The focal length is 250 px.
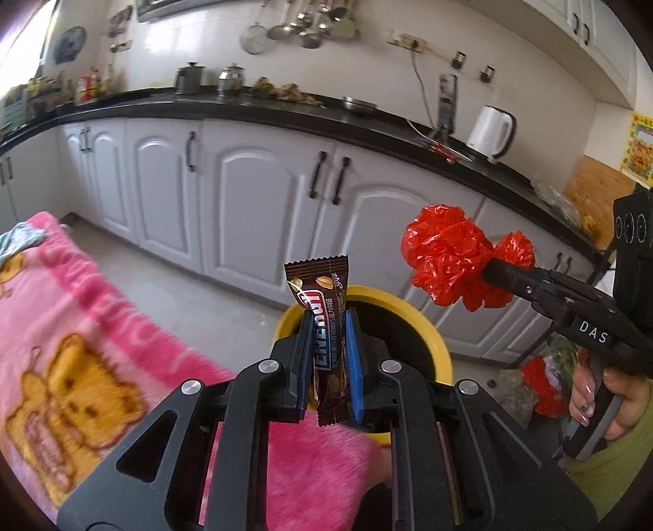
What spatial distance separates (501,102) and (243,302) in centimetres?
144.3

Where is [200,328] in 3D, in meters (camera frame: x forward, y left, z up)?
(0.844, 0.479, -0.262)

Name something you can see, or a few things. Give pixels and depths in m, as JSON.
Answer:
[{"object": "yellow bin", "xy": [439, 347], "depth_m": 0.366}, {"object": "bag", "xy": [449, 262], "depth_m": 0.143}, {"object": "brown snack wrapper", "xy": [325, 327], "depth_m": 0.110}]

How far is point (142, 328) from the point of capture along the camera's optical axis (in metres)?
0.218

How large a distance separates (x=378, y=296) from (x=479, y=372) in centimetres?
88.2

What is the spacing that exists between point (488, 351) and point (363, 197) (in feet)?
2.672

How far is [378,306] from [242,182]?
495mm

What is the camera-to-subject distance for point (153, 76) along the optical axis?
938 millimetres

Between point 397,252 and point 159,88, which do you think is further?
point 159,88

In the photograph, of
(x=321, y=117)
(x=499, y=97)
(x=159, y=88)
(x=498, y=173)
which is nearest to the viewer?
(x=321, y=117)

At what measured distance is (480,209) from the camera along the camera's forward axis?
550mm

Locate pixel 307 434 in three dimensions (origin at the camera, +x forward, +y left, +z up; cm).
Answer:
(18.5, 1.7, -15.6)

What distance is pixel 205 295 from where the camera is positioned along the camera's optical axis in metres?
0.959

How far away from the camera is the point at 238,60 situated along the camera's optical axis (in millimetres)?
879

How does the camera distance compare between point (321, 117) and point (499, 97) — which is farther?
point (499, 97)

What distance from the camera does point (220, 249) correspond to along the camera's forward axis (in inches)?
32.10

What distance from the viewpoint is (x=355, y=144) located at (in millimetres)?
535

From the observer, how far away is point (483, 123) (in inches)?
28.71
